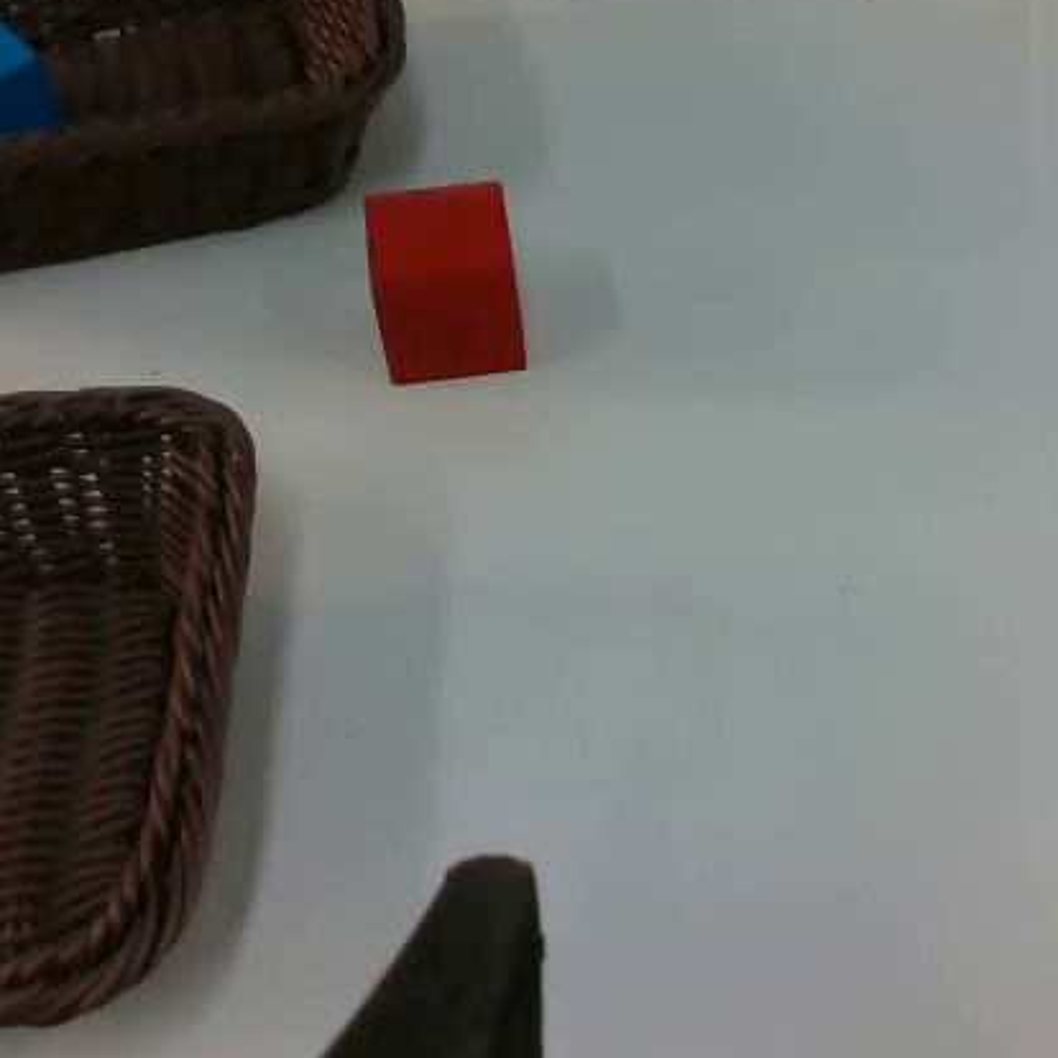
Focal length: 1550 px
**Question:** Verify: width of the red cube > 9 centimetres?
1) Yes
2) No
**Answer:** 2

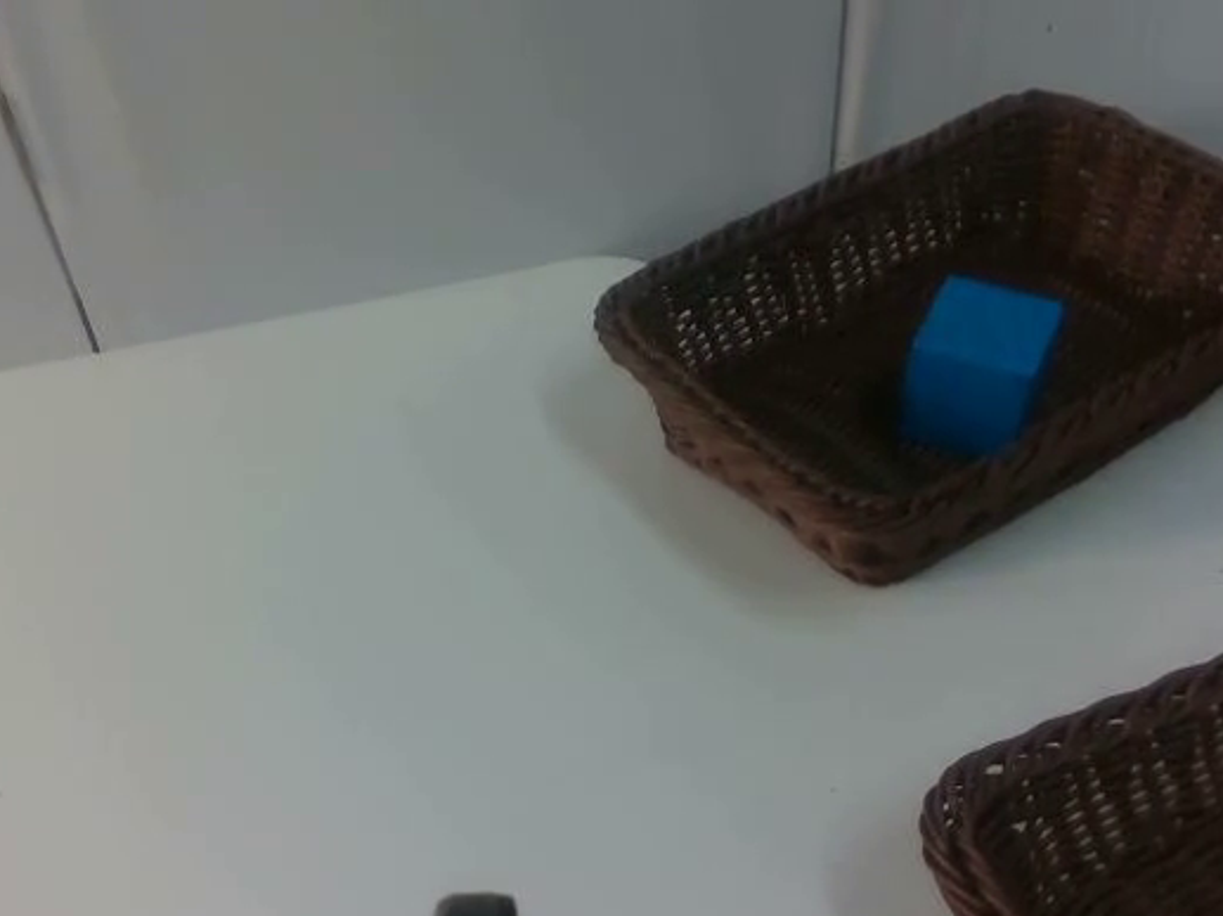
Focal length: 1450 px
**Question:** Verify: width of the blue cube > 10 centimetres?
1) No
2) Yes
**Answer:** 1

